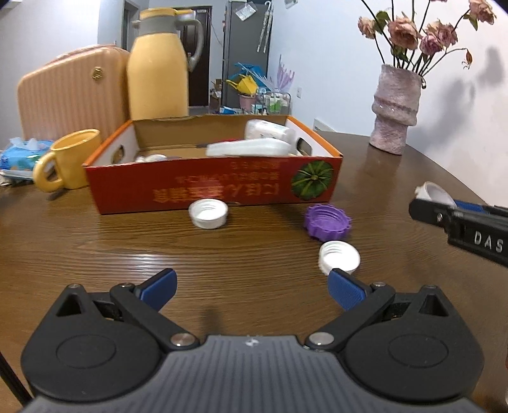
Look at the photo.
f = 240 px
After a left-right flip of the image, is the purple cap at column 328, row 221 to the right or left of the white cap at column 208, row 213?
Left
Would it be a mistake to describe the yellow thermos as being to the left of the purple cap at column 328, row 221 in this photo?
No
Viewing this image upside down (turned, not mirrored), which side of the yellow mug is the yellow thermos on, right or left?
Left
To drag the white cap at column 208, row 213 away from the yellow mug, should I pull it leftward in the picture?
No
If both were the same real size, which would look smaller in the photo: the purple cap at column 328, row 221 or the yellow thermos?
The yellow thermos
